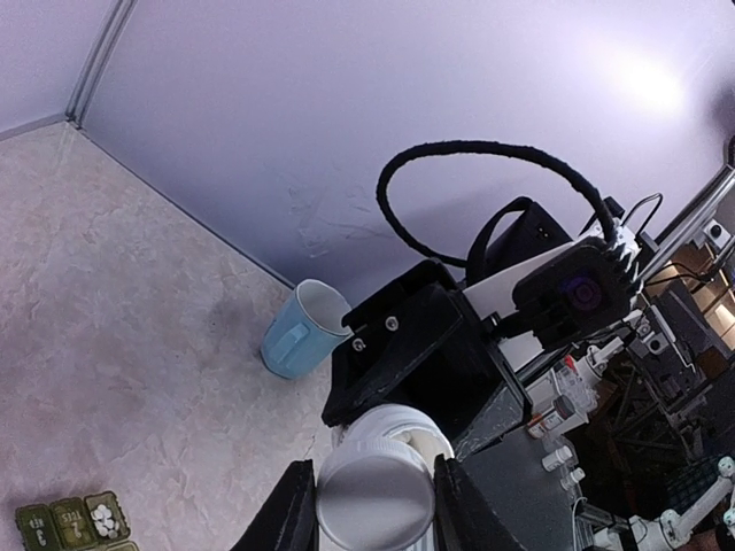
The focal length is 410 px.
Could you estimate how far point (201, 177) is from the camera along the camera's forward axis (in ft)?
2.155

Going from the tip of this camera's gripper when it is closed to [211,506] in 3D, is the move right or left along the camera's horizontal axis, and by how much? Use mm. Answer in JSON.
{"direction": "left", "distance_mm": 145}

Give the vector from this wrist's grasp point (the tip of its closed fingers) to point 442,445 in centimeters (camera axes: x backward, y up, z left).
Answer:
(-1.0, 0.4, -1.9)

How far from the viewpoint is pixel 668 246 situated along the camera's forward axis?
61.1 cm

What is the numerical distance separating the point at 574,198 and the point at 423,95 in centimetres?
30.5

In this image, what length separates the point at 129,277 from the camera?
1.424 ft

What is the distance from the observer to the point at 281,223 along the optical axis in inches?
27.07

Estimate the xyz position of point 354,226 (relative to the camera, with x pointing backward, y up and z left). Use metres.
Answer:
(-0.681, 0.083, 0.024)

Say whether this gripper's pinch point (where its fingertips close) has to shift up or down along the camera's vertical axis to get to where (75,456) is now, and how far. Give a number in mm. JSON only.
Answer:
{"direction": "down", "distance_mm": 101}

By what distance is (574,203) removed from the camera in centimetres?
62.3

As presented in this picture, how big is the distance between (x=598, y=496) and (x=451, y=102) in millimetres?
2872

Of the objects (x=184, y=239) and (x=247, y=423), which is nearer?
(x=247, y=423)

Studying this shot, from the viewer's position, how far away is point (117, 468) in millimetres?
277

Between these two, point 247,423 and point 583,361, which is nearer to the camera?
point 247,423

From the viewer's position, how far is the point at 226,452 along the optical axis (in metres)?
0.366

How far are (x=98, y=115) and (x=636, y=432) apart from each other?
4021 mm

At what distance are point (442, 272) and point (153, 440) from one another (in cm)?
30.9

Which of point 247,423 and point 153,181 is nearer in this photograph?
point 247,423

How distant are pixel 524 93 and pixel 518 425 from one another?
0.541 meters

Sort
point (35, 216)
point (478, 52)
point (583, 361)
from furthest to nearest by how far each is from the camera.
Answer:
point (583, 361) > point (478, 52) > point (35, 216)

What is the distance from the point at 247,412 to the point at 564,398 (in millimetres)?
678

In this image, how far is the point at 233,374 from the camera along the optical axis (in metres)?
0.447

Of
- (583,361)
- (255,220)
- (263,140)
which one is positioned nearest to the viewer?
(263,140)

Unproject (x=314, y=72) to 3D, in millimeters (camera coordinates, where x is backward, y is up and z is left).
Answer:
(-564, 310, 83)

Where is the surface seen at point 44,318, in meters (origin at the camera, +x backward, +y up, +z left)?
(-0.316, -0.043, 0.327)

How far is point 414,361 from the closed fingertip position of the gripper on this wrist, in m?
0.059

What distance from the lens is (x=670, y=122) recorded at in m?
0.529
